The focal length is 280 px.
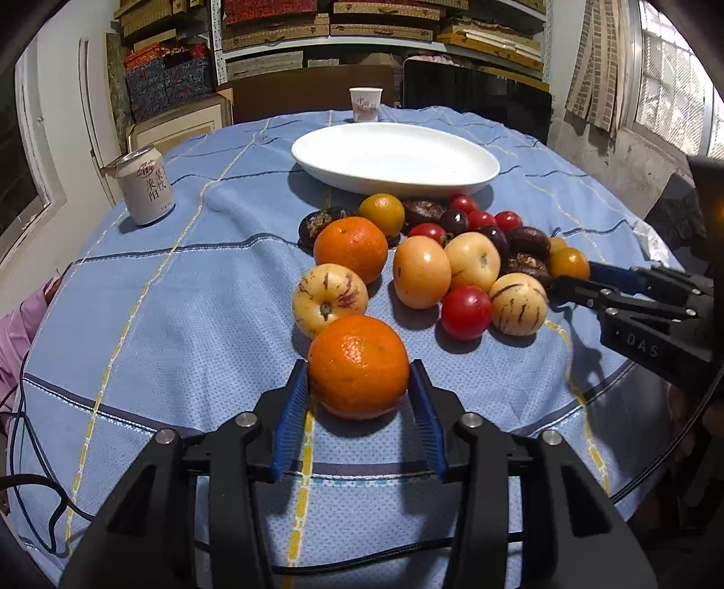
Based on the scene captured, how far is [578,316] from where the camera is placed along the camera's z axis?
162mm

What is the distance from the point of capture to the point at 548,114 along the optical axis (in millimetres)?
1145

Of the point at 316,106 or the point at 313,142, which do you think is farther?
the point at 316,106

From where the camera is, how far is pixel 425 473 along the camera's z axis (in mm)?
102

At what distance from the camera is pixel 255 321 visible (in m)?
0.161

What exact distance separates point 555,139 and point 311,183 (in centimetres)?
187.1

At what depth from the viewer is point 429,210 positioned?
21.8 cm

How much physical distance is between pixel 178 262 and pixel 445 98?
1466mm

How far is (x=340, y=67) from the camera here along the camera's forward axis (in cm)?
101.9

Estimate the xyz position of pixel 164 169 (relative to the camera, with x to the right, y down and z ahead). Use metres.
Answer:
(-0.233, -0.155, 0.248)

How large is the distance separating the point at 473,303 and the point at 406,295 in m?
0.038

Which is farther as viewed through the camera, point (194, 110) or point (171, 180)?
point (194, 110)

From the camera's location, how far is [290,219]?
0.244 m

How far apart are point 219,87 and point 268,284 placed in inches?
57.61

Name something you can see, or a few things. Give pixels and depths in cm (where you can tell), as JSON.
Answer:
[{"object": "paper cup", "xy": [365, 104], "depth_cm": 49.0}, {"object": "drink can", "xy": [145, 186], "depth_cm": 22.9}, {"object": "empty white oval plate", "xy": [394, 154], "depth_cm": 34.8}, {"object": "orange", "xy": [358, 367], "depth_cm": 10.0}, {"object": "dark cable", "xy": [43, 480]}]

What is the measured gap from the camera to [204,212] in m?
0.264

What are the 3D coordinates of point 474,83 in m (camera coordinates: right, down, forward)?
(0.613, -1.129, 1.043)

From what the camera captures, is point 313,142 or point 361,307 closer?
point 361,307
